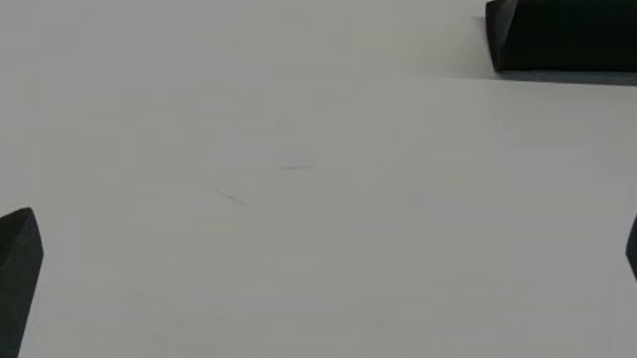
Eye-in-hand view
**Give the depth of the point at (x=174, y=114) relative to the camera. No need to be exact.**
It's about 36 cm away.

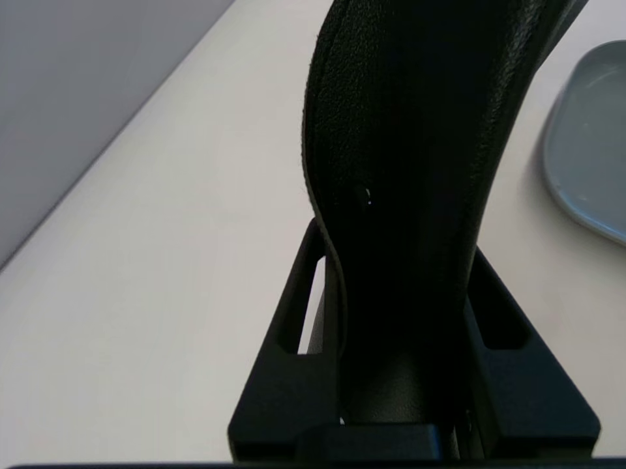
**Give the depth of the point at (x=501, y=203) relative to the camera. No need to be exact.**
It's about 24 cm away.

